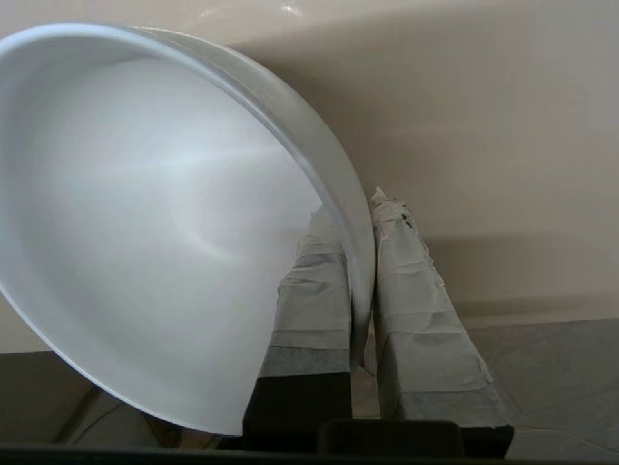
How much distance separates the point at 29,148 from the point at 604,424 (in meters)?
1.939

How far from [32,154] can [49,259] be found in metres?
0.048

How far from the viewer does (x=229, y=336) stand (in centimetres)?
20.9

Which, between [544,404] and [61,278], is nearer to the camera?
[61,278]

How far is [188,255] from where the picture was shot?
21.2 cm

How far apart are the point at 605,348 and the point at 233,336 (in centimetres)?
151.1

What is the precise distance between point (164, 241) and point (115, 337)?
0.053m

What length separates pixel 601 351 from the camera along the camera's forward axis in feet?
4.280

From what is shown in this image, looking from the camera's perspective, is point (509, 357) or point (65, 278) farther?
point (509, 357)

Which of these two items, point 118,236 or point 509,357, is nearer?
point 118,236

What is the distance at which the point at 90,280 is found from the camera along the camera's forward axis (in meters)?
0.203

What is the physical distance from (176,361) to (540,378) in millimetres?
1552

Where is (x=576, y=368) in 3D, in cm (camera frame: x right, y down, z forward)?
(90.9, 46.3, 135.7)

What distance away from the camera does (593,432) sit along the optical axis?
59.48 inches

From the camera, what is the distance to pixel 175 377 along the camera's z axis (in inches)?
7.91

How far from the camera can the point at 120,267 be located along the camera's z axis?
209mm

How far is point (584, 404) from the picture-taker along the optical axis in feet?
4.721

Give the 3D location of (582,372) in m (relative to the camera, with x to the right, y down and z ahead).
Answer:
(0.934, 0.477, 1.360)

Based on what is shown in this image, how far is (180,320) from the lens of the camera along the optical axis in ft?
0.705

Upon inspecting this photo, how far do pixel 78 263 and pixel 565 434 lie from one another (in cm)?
190.2

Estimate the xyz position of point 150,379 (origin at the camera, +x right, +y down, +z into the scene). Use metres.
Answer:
(-0.076, 0.070, 0.200)
